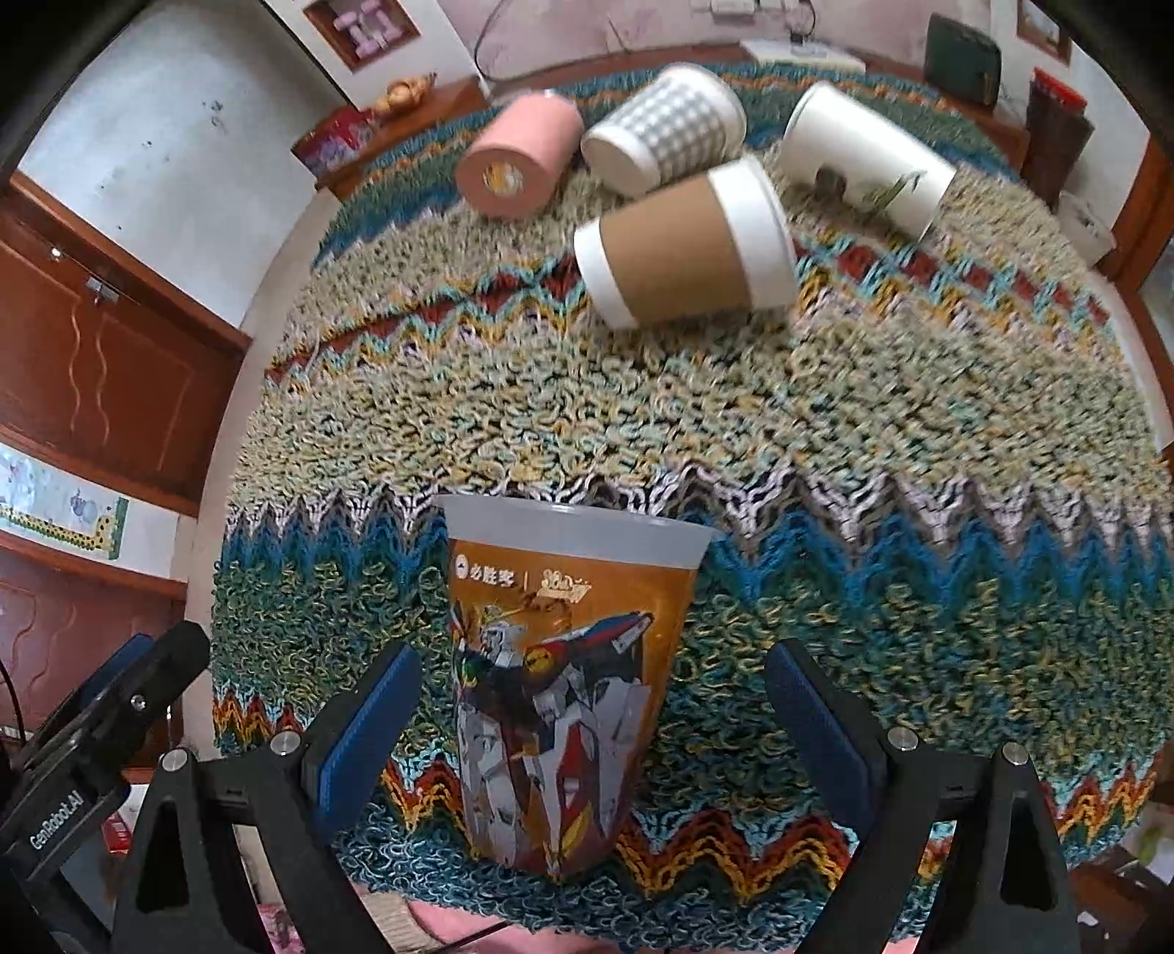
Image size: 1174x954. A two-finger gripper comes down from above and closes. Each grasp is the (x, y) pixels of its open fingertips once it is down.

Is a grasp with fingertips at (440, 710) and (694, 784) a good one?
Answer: Yes

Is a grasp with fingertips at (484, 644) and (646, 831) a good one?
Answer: No

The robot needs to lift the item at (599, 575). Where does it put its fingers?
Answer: [[443, 669], [710, 707]]

